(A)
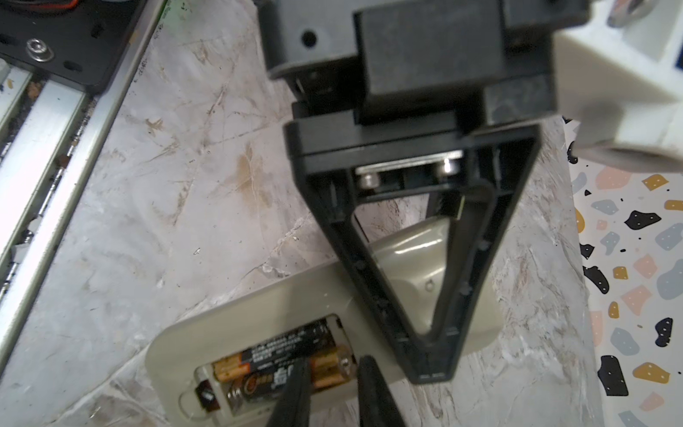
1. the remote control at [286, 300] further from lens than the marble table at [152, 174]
nope
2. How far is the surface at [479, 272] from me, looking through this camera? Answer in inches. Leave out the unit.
3.6
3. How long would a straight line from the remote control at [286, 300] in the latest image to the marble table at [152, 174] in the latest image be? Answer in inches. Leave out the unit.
6.9
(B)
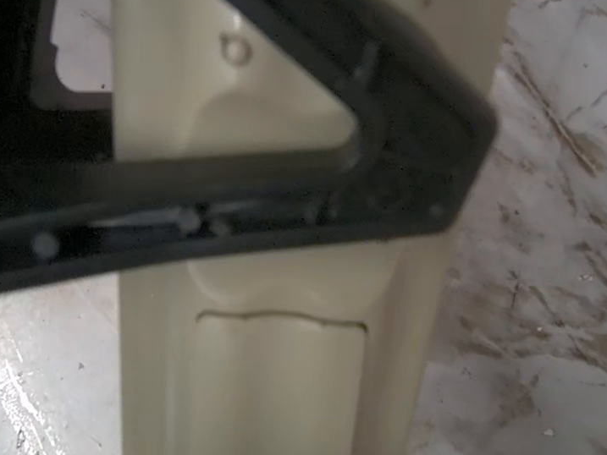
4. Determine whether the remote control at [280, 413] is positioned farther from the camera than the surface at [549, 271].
nope
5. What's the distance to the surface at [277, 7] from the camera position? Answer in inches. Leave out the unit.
2.1
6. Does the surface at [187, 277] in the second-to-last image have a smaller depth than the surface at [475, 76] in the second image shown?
nope
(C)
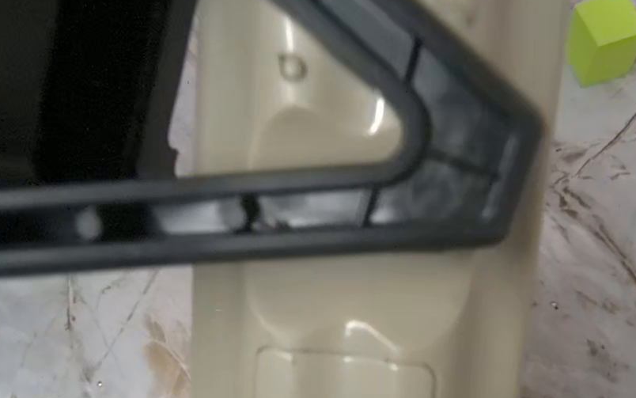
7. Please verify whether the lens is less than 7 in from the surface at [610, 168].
nope
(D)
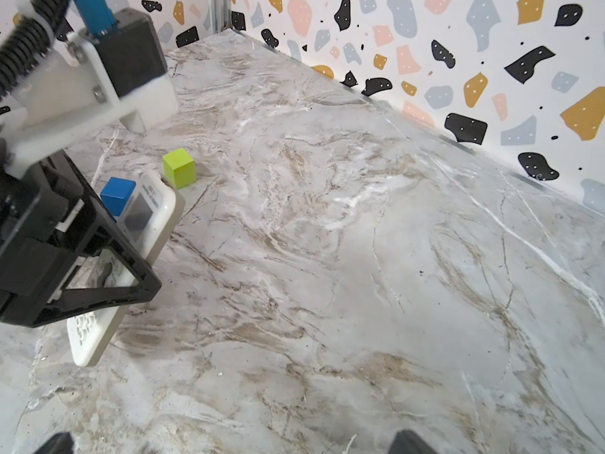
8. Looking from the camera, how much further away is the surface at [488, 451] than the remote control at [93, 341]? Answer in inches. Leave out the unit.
3.1
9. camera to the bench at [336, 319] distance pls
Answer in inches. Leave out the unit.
13.2
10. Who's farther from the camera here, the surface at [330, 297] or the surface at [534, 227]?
surface at [534, 227]
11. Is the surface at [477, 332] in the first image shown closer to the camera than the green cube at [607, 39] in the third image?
yep
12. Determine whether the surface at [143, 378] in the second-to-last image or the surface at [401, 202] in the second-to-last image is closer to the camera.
surface at [401, 202] in the second-to-last image
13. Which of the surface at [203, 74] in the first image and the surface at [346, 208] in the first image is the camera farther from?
surface at [203, 74] in the first image
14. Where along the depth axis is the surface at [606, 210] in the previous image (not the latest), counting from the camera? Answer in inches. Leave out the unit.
10.4
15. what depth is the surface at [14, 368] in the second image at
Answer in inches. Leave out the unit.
8.5
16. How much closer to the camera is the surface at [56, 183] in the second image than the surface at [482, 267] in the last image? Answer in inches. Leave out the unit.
13.5
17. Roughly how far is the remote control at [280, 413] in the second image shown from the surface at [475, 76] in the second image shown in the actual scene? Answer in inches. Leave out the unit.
1.9
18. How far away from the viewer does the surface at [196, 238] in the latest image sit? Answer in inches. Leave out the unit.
14.5
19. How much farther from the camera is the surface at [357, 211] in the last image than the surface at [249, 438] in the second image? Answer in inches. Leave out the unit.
13.7
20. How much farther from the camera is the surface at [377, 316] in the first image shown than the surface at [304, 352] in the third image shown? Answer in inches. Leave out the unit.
1.1
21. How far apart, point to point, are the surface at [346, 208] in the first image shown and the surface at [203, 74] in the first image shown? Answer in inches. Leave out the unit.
9.5
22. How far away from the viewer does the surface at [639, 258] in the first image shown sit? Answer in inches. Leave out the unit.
20.2
